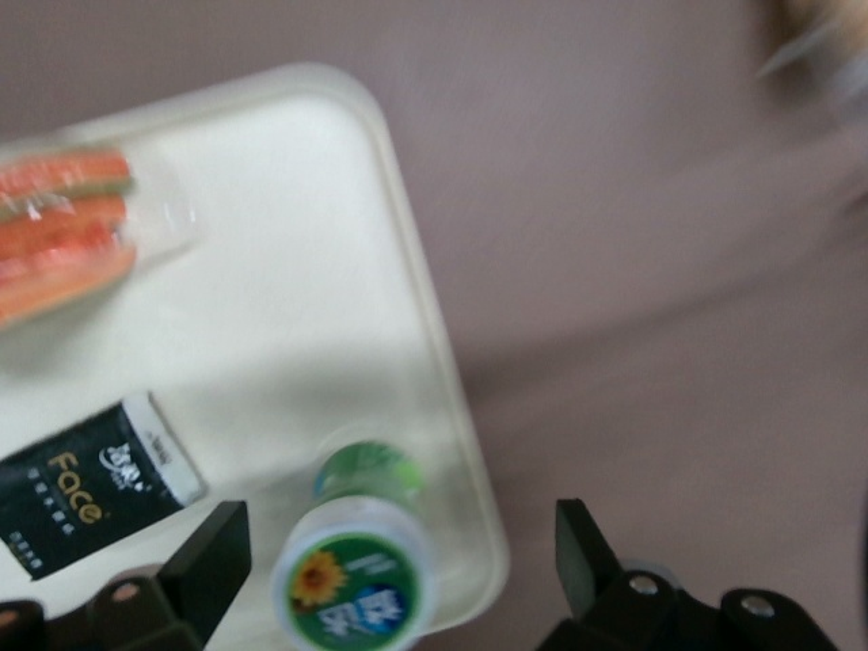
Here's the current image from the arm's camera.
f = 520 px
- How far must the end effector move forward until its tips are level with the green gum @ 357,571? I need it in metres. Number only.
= 0.008
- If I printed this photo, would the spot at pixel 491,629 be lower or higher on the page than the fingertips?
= Lower
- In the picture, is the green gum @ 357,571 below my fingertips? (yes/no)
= Yes
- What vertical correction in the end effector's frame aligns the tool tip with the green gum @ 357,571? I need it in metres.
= down by 0.026
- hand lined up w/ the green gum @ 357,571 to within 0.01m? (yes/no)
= No
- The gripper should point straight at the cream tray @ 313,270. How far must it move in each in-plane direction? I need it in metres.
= left by 0.048 and up by 0.067
